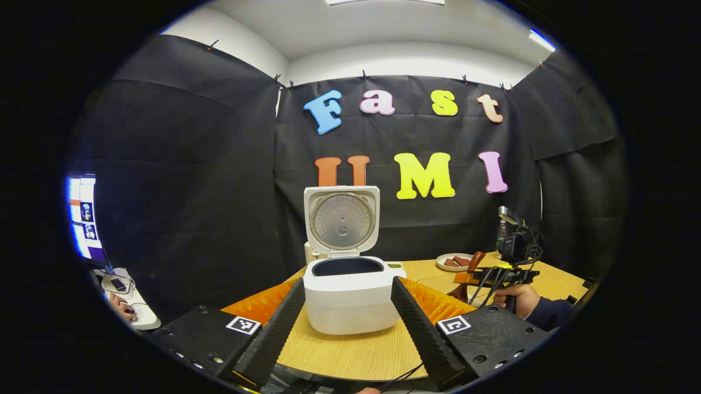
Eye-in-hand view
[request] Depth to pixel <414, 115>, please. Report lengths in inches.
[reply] 40.0
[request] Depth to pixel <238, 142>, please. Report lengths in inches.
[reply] 32.5
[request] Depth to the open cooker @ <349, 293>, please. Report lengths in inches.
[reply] 11.4
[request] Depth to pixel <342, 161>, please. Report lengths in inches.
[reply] 42.3
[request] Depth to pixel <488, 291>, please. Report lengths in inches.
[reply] 15.4
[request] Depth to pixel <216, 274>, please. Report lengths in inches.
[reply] 25.1
